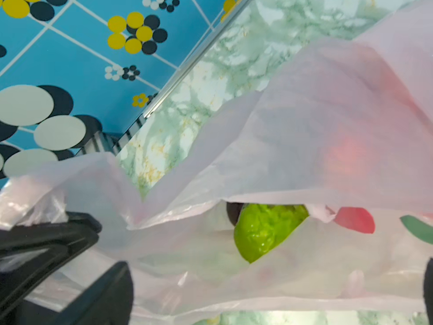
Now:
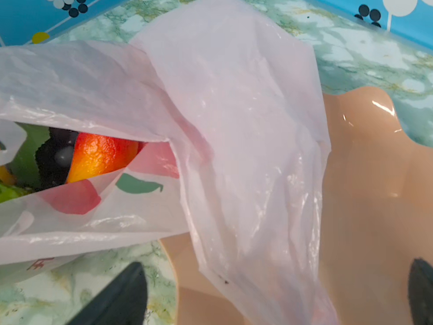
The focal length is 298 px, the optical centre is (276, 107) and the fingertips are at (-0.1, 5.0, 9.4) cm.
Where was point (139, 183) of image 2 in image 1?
[431, 230]
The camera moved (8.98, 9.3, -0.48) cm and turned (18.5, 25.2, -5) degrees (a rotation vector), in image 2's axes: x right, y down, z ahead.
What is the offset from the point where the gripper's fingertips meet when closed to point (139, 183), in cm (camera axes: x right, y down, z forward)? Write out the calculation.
In image 1: (431, 230)
Lens distortion: small
Corrected for the turn = (431, 230) rotated by (-18.5, -25.2, 5) degrees = (286, 349)
Parallax in y = 349 - 183 = 166 px
Pixels from centre = 349 - 107 = 242 px
Depth = (focal length · move down - pixels from centre · move ahead) / parallax = (298 · 9.3 - 242 · (-0.48)) / 166 = (2771.4 - (-116.16)) / 166 = 2887.56 / 166 = 17.4 cm
Right of the camera ≈ -8.1 cm
Down from the camera ≈ 4.2 cm
Offset = (right, down, depth) - fingertips = (-8.1, 4.2, 17.4) - (-0.1, 5.0, 9.4) = (-8.0, -0.8, 8.0) cm
Between the fingers? no
